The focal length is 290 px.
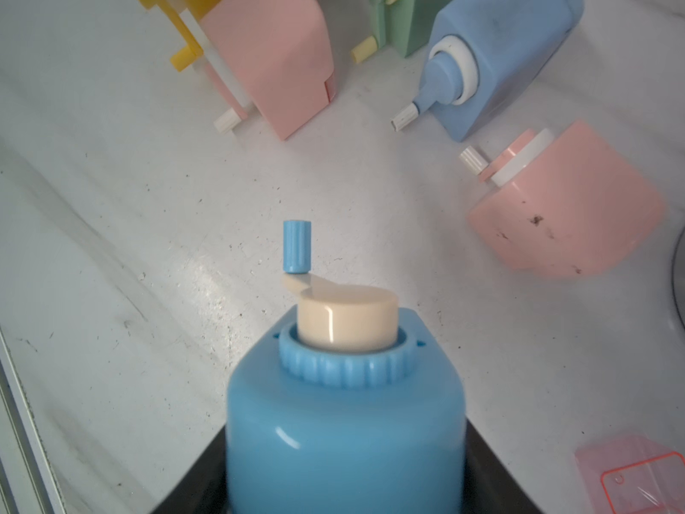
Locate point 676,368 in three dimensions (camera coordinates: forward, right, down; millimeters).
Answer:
(207, 241, 75)

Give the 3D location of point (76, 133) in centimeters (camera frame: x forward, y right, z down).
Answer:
(25.7, -23.6, -10.3)

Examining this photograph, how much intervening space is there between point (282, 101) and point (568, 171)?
6.84 inches

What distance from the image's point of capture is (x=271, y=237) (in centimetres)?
23.6

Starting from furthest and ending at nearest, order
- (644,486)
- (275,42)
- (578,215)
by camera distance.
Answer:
(644,486) → (275,42) → (578,215)

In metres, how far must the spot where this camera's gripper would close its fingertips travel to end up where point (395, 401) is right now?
0.044

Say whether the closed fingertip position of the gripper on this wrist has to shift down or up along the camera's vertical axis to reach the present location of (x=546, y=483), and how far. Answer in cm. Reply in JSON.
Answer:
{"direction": "down", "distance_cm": 10.2}

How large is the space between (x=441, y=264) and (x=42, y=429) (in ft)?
1.147

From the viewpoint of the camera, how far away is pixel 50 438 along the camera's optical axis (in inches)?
9.36

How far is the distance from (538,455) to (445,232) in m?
0.165

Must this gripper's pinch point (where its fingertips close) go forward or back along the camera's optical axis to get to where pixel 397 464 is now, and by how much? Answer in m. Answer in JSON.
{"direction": "back", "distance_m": 0.042}

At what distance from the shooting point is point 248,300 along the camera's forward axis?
0.767ft

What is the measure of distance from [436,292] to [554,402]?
0.112m

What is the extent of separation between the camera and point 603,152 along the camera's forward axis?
0.482 ft

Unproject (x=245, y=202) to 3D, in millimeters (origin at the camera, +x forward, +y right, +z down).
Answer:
(240, -80, -42)

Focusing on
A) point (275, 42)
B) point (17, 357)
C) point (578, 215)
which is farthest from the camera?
point (17, 357)

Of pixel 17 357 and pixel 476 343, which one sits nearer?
pixel 476 343

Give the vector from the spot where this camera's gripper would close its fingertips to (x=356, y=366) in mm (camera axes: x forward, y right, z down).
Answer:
(-33, 2, -29)

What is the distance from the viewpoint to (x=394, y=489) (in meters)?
0.053

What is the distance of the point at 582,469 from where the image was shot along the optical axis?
206 millimetres

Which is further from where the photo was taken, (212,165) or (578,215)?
(212,165)

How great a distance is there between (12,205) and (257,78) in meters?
0.265

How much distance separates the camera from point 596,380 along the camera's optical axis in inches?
8.28

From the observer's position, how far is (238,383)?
2.47 inches

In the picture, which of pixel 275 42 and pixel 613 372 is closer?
pixel 275 42

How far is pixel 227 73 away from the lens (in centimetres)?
18.1

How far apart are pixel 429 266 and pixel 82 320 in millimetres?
290
